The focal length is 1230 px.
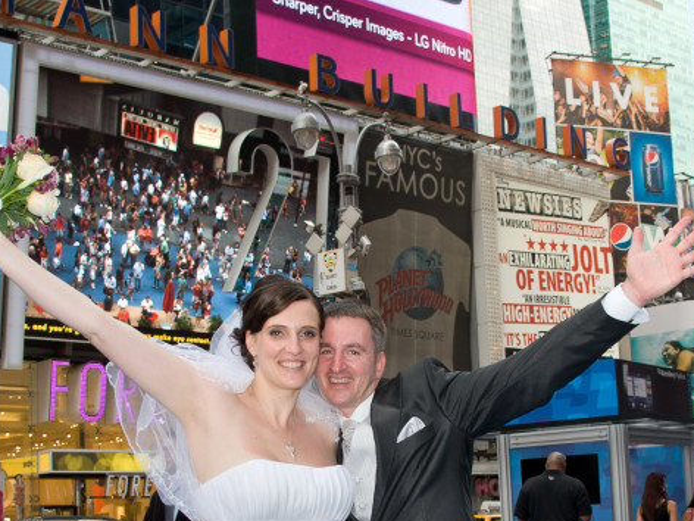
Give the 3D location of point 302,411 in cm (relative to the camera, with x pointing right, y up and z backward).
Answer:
(-15, -49, -401)

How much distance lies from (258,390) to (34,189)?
1.06m

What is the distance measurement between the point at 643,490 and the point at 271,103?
1069 inches

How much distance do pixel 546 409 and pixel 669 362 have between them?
5236 cm

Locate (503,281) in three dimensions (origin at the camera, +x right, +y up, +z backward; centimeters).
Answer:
(583, -81, -4649)

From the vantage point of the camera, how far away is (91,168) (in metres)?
34.2

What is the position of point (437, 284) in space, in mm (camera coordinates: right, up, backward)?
(3234, -883, -44503)

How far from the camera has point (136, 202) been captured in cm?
3499

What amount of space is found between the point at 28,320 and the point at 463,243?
17.6 meters

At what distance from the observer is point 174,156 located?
36.3 m

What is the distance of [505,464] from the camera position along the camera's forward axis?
13.9 meters

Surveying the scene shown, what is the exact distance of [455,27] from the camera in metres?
48.0

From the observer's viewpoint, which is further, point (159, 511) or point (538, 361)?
point (159, 511)

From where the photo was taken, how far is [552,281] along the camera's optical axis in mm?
47869

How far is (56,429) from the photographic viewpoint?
40241 millimetres

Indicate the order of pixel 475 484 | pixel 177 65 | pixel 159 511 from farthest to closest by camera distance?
pixel 475 484 → pixel 177 65 → pixel 159 511

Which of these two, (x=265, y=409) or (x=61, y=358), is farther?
(x=61, y=358)

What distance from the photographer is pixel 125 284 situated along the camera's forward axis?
113ft

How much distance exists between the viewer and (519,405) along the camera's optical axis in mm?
3685

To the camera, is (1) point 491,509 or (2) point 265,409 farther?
(1) point 491,509

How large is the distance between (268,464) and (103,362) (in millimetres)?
36021

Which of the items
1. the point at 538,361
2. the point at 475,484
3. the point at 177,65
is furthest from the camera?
the point at 475,484

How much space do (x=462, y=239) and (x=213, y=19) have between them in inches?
674
